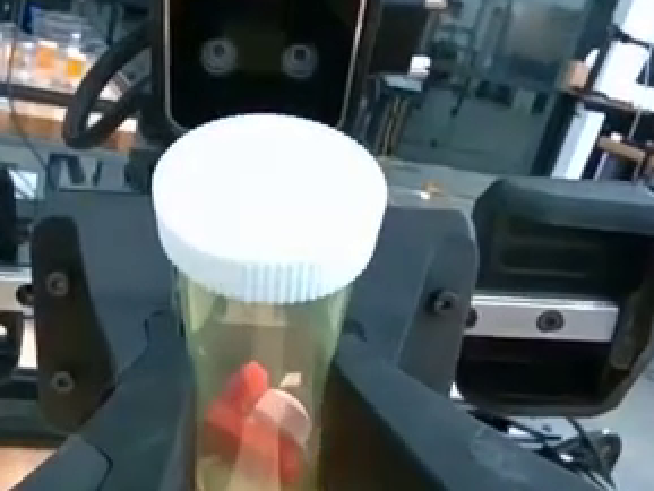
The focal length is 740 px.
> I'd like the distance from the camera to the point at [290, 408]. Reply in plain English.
The camera is separated from the point at [290, 408] by 0.3 ft.
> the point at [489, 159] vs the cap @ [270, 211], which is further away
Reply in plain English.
Between the point at [489, 159] and the cap @ [270, 211], the more distant from the lens is the point at [489, 159].
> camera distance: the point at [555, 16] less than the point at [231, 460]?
no
